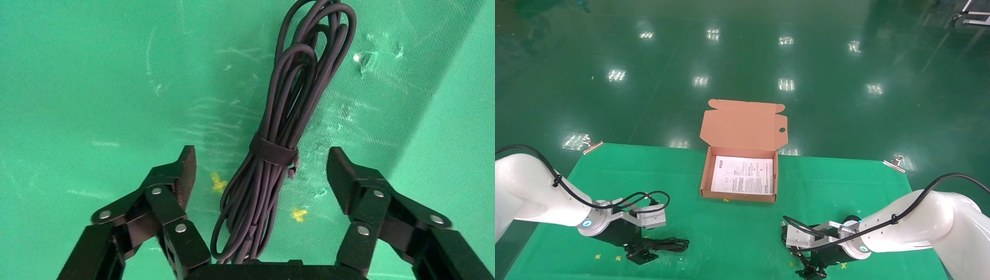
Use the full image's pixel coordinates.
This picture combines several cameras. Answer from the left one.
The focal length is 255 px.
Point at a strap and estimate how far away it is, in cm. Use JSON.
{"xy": [273, 151], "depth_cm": 14.6}
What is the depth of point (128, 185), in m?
0.18
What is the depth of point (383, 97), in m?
0.17
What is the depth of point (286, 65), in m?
0.14
